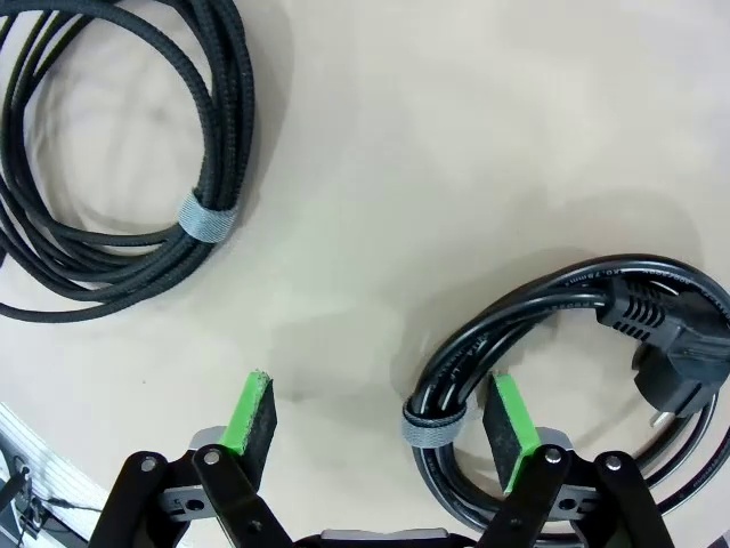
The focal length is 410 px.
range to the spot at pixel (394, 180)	0.123 meters
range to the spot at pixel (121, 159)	0.129 meters
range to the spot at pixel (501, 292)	0.132 meters
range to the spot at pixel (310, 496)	0.180 meters
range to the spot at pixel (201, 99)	0.097 meters
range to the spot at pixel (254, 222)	0.133 meters
